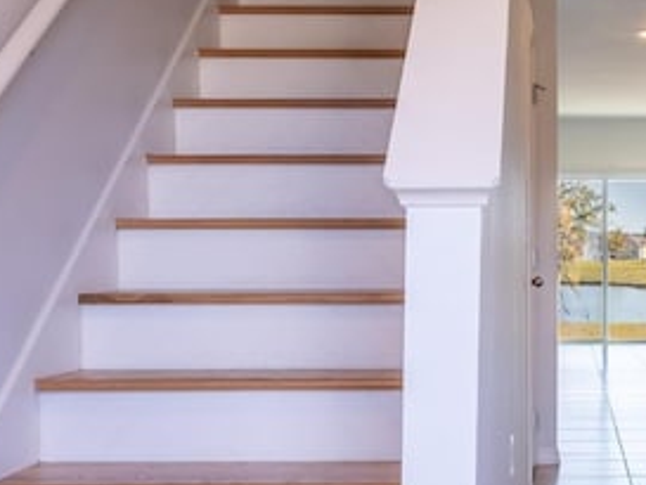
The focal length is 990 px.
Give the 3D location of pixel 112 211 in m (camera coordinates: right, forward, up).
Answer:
(-0.51, 2.58, 0.07)

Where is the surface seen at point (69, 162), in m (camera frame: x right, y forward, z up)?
(-0.55, 2.36, 0.18)

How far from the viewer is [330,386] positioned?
2.06m

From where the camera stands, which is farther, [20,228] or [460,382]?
[20,228]

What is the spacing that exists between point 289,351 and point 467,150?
0.99 m

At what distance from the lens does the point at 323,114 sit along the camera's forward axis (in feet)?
9.50

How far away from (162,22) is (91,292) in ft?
2.88

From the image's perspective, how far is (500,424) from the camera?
6.95ft

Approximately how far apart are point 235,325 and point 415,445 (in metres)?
0.97

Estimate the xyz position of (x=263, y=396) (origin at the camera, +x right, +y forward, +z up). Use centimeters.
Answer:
(-12, 210, -32)

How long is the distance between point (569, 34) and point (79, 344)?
5.11m

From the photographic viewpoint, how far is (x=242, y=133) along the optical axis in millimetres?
2952

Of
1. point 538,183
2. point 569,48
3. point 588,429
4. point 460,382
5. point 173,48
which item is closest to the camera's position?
point 460,382

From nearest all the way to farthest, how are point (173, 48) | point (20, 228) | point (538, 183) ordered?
point (20, 228), point (173, 48), point (538, 183)

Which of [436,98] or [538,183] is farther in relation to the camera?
[538,183]

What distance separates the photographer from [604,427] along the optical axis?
18.3 feet

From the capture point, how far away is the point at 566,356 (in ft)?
31.9

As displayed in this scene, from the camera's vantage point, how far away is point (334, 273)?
2.49 meters

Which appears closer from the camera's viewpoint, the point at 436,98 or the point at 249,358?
the point at 436,98

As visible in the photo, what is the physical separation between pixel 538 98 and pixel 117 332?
109 inches

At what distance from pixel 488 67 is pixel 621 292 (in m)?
9.76

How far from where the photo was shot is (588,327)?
10983 mm

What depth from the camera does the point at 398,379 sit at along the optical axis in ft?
6.69
